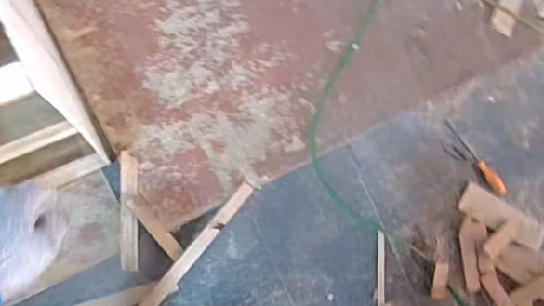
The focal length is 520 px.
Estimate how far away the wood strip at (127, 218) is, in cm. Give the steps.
Edge pixels: (128, 150), (129, 272)
True span: about 27.5 cm
Span in pixels = sqrt((129 - 128)^2 + (272 - 150)^2) = 122 px
Distance from the camera = focal length * true span / span in pixels = 520 * 27.5 / 122 = 117.2 cm
